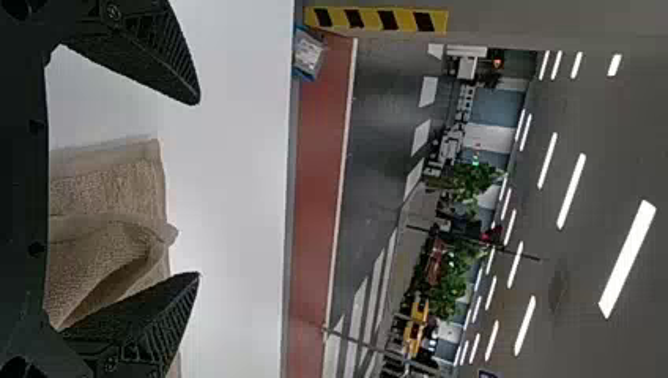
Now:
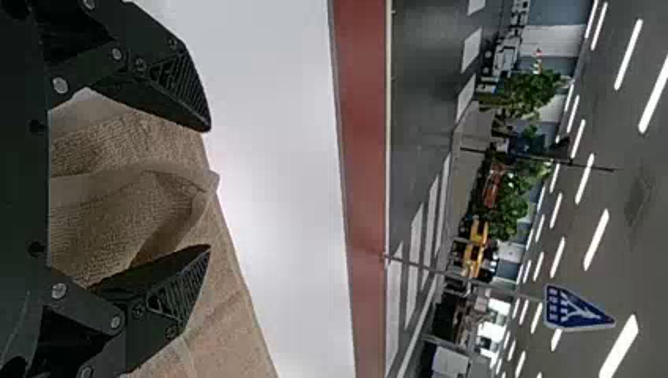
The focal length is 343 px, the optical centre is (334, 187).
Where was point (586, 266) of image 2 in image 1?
[517, 352]
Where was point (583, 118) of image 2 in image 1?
[514, 209]
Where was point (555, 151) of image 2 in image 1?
[490, 237]
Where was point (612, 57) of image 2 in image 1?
[535, 159]
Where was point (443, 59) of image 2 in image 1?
[395, 141]
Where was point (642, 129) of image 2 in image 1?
[559, 226]
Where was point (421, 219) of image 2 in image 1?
[364, 292]
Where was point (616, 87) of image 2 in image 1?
[539, 186]
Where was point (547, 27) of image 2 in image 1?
[485, 126]
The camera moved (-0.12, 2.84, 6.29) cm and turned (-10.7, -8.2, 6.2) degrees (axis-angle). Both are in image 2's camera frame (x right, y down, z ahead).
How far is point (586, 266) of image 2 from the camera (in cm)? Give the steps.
Match in image 1: (517, 352)
Lens distortion: small
With the camera's turn undone = (517, 352) rotated by (10.7, 8.2, -6.2) degrees = (585, 267)
Parallax in x = 585 − 586 = -1 px, too small to triangulate
Depth ≈ 623.1 cm
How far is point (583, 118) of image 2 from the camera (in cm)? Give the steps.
Match in image 1: (514, 209)
Lens distortion: small
With the camera's turn undone = (514, 209) rotated by (10.7, 8.2, -6.2) degrees = (583, 119)
Parallax in y = 119 − 118 = 1 px, too small to triangulate
Depth ≈ 936.7 cm
